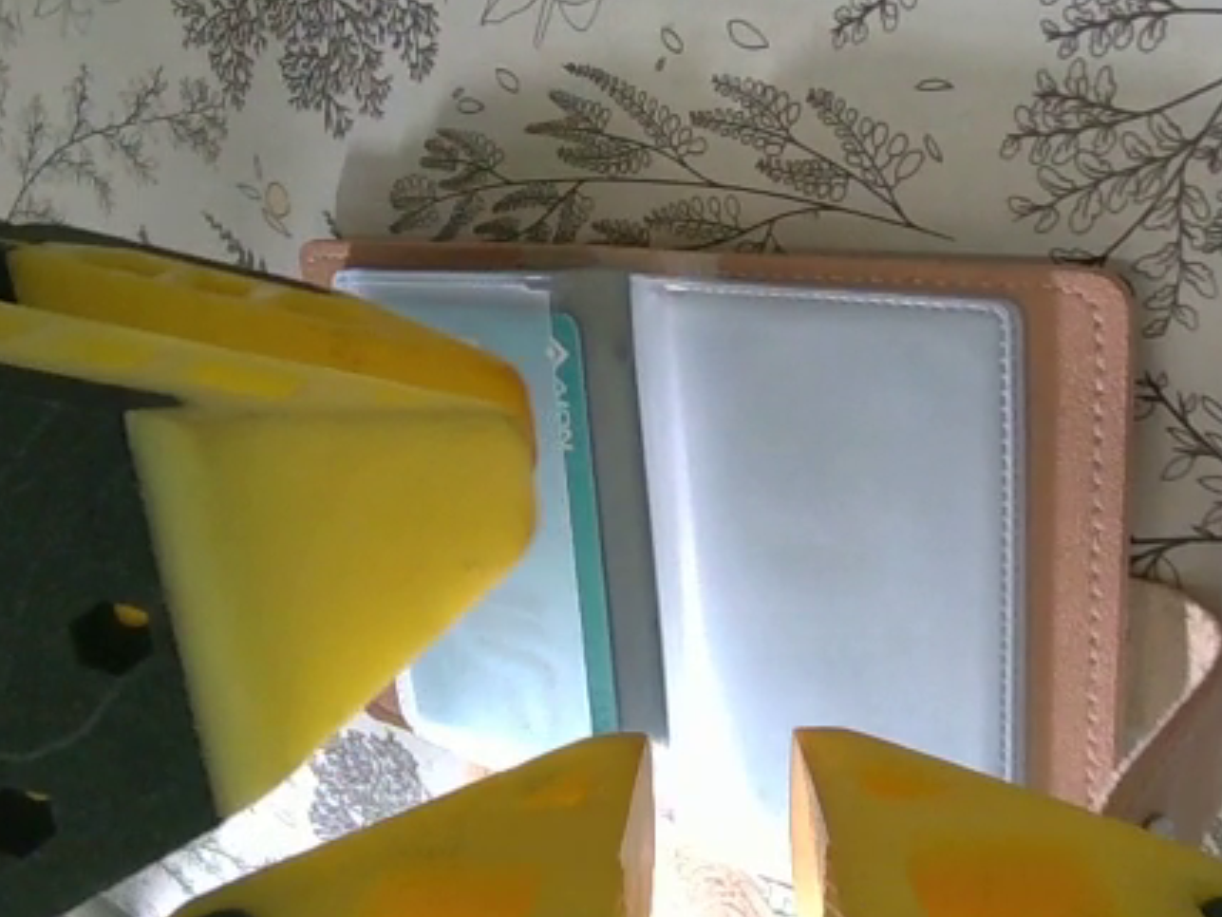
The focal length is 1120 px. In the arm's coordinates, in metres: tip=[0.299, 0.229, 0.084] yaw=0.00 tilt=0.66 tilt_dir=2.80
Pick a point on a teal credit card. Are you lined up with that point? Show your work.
Teal credit card: at (585, 533)
Spot straight below the gripper: (1005, 543)
Error right in the image ~ -0.069 m
Error up in the image ~ -0.012 m
Image right, in the arm's axes = (cos(yaw), sin(yaw)) = (cos(0.00), sin(0.00)) = (1.000, 0.000)
Image up, in the arm's axes = (-sin(yaw), cos(yaw)) = (0.000, 1.000)
Move = error right * image right + error up * image up = -0.069 * (1.000, 0.000) + (-0.012) * (0.000, 1.000) = (-0.069, -0.012) m
Goal = tip + move = (0.299, 0.229) + (-0.069, -0.012) = (0.230, 0.217) m
Length of the move = sqrt((-0.069)**2 + (-0.012)**2) = 0.070 m
Lined up (within 0.02 m)? 0.070 >= 0.02, so no
